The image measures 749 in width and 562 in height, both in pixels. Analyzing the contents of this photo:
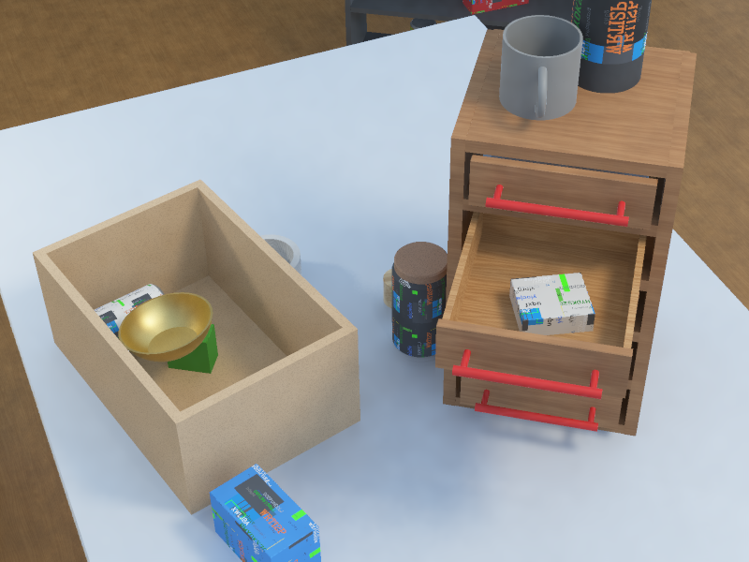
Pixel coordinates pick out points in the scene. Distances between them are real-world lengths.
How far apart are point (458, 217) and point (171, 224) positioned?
49.5 cm

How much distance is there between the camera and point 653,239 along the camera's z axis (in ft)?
5.341

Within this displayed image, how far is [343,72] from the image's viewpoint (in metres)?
2.391

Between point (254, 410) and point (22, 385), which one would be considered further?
point (22, 385)

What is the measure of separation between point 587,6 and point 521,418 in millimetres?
530

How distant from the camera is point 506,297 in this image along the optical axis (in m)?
1.551

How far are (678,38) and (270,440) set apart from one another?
8.350 ft

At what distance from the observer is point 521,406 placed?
1.748 metres

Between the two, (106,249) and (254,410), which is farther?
(106,249)

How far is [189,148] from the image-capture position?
223.0 centimetres

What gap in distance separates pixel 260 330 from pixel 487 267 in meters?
0.440

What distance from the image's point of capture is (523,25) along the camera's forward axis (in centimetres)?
153.6

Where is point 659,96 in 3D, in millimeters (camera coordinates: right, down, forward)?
(332, -215, 1557)

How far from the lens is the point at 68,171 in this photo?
86.12 inches

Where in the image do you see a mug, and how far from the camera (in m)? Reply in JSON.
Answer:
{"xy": [540, 76], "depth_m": 1.463}

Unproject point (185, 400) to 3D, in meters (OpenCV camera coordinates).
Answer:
(-0.255, 0.161, 1.805)

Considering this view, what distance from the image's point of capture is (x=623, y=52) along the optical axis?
152.7 centimetres

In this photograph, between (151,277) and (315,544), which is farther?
(151,277)

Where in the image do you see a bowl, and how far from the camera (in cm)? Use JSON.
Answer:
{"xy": [167, 326], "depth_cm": 181.5}
